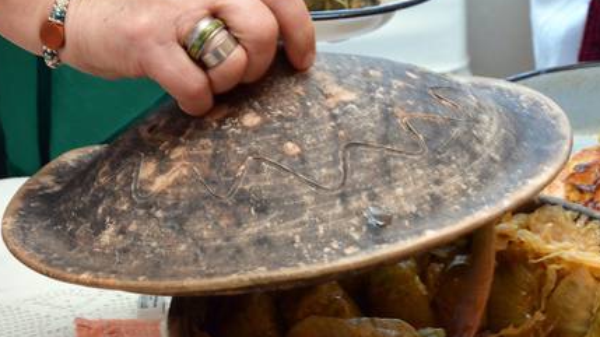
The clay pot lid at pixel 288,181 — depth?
It's 75.2cm away.
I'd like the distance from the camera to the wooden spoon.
Estimated at 84.5cm.
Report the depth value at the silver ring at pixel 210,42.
It's roughly 75.2cm from the lens.
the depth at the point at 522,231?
I'd say 90.1cm.
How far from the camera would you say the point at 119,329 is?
I'd say 99.2cm.
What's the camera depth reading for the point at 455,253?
It's about 91.1cm away.
